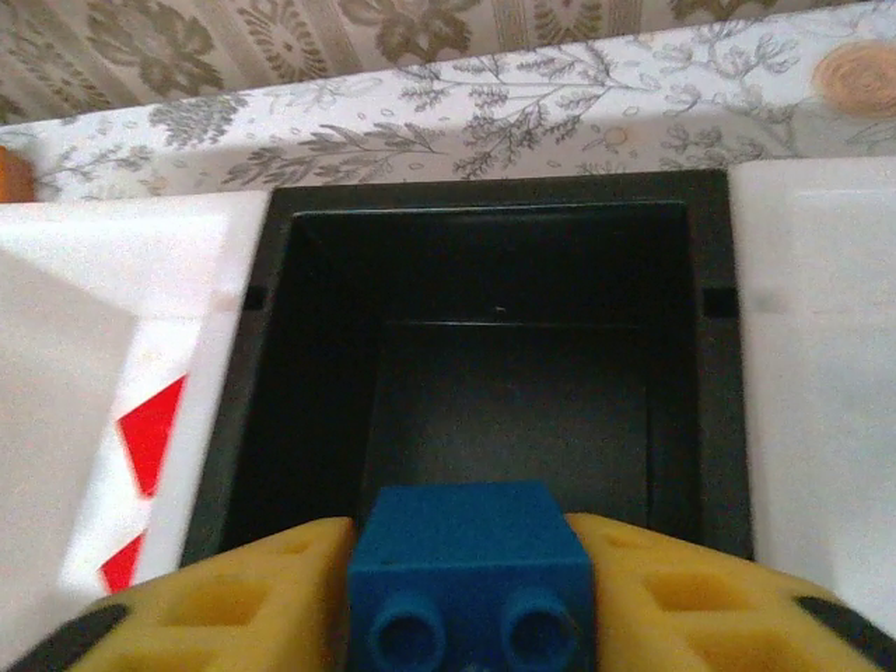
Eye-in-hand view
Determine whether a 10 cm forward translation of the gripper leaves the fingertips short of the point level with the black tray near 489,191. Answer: no
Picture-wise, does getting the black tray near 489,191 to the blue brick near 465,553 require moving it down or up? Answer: down
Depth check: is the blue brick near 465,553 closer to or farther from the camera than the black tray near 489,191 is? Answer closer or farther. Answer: closer
